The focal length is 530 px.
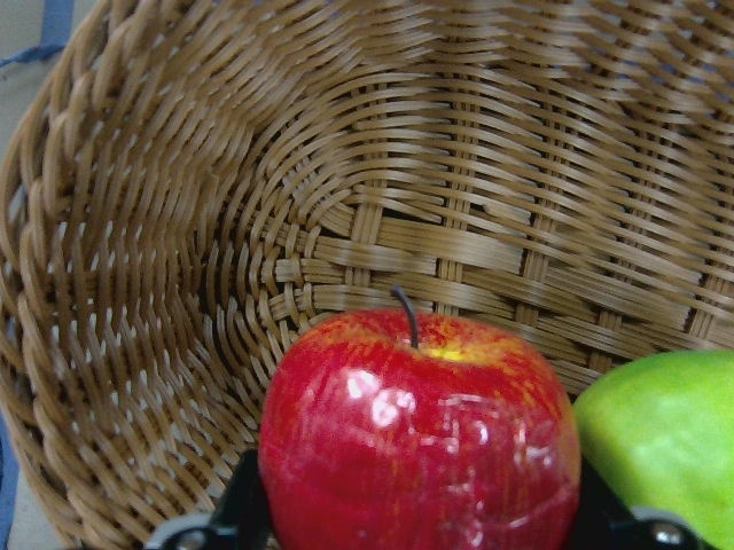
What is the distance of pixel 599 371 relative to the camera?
0.639 feet

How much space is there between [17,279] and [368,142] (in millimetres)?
112

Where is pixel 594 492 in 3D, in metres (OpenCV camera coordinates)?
(0.048, 0.049, 0.116)

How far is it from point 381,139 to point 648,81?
9.2cm

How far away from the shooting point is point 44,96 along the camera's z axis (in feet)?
0.420

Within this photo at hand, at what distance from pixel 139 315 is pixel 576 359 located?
15.1 centimetres

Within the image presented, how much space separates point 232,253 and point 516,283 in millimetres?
101

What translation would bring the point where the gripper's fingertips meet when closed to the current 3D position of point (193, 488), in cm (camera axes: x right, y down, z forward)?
(-6.7, 0.8, 0.6)

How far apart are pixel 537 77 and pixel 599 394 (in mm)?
108

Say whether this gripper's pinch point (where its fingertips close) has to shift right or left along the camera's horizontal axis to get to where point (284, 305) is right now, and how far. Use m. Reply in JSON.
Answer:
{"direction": "left", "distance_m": 0.042}

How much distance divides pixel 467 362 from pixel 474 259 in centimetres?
7.5

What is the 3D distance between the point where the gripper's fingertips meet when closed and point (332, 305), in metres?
0.061

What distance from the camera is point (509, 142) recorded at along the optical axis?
0.612 ft

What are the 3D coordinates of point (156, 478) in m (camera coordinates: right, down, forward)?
(-0.065, 0.062, 0.158)

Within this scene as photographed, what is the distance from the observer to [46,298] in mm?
136

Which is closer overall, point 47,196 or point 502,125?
point 47,196

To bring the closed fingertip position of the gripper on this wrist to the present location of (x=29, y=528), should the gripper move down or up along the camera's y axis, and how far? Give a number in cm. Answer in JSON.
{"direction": "down", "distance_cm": 3.6}

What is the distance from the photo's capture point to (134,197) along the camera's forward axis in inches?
6.00

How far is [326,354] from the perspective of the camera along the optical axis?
0.398 ft

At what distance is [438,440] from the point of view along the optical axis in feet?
0.339

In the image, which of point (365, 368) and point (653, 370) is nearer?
point (365, 368)

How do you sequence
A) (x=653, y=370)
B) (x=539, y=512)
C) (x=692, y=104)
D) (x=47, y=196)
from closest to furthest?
1. (x=539, y=512)
2. (x=47, y=196)
3. (x=653, y=370)
4. (x=692, y=104)

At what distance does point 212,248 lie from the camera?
186 millimetres

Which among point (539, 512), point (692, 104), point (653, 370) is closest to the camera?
point (539, 512)

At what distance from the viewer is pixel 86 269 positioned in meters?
0.145

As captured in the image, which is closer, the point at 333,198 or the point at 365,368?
the point at 365,368

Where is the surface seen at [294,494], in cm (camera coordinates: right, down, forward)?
(-1.7, 4.7, 11.2)
